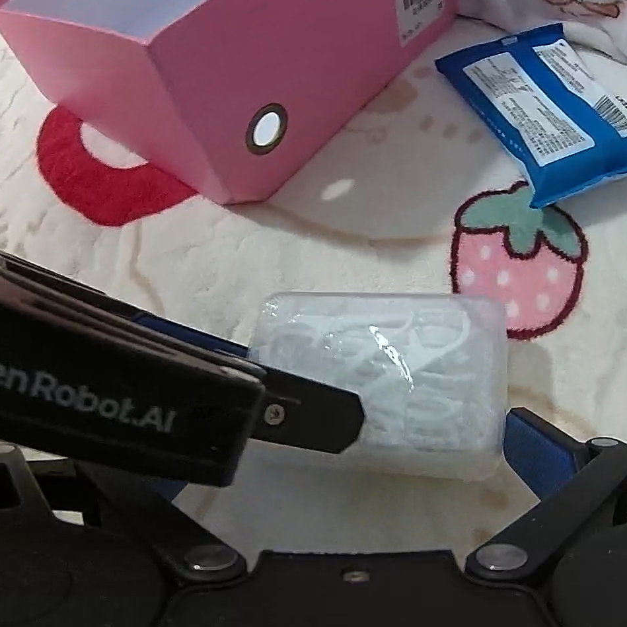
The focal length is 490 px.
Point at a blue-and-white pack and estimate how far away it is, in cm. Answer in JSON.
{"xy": [576, 137], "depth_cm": 19.7}
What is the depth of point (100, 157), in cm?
28.5
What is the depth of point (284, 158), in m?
0.236
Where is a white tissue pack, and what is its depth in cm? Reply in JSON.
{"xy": [425, 363], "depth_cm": 13.6}
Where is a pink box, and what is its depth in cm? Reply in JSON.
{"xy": [227, 86], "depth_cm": 18.2}
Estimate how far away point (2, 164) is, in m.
0.306
